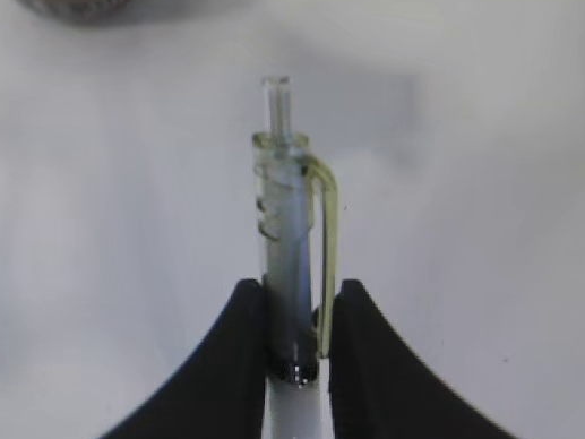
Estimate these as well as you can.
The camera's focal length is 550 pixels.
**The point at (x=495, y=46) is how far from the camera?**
225 millimeters.

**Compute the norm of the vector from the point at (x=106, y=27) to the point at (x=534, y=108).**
Roughly 174 millimeters.

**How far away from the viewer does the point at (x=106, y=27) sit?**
209 millimeters from the camera.

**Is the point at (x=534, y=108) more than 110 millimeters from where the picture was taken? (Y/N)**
Y

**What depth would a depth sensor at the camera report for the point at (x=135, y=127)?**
That's 210 millimeters.

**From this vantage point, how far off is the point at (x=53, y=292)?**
Close to 206 millimeters.

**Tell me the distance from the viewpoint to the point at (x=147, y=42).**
That's 210 millimeters.

